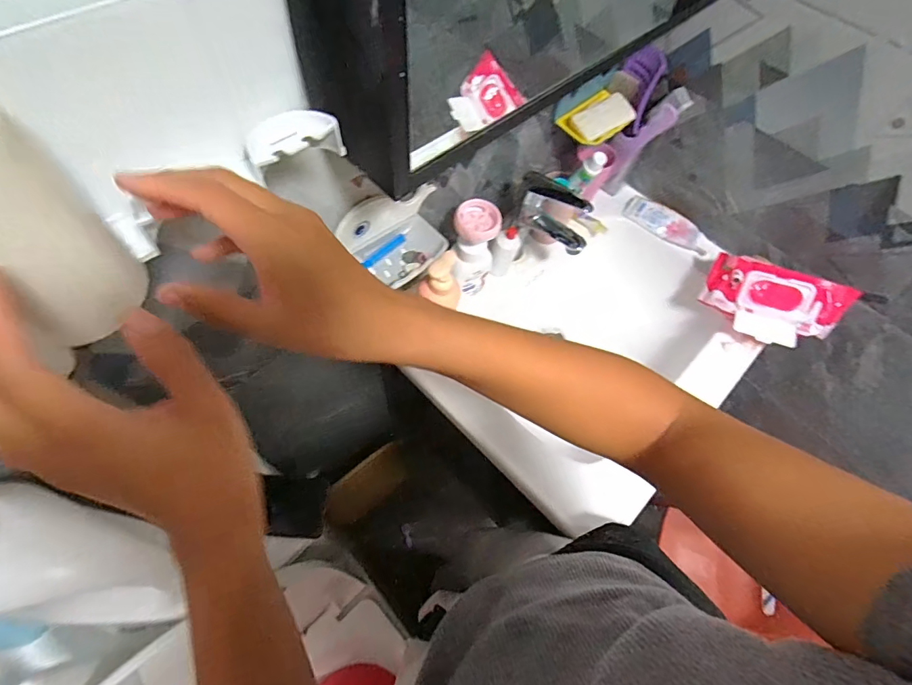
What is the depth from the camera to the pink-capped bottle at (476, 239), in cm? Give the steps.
Edge pixels: (476, 198), (473, 295)
Actual span across the line of sight ≈ 14.9 cm
Span in the image = √((476 − 473)² + (295 − 198)²) = 97 px
Focal length ≈ 450 px
Distance = focal length × actual span / span in the image = 450 × 14.9 / 97 = 69.1 cm
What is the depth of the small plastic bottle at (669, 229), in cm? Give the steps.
Edge pixels: (624, 206), (707, 250)
Actual span across the line of sight ≈ 17.5 cm
Span in the image = √((707 − 624)² + (250 − 206)²) = 94 px
Distance = focal length × actual span / span in the image = 450 × 17.5 / 94 = 83.8 cm
